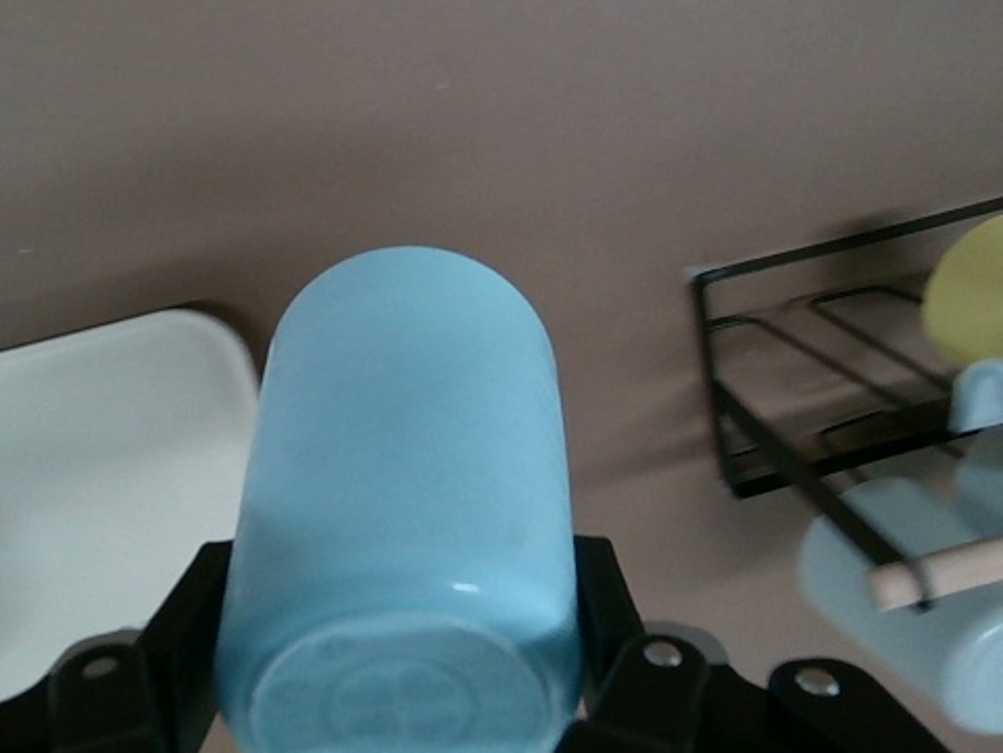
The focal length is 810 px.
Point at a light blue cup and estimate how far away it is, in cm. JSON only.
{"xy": [399, 622], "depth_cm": 11.6}
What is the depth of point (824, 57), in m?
0.397
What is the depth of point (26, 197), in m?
0.369
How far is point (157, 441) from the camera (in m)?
0.404
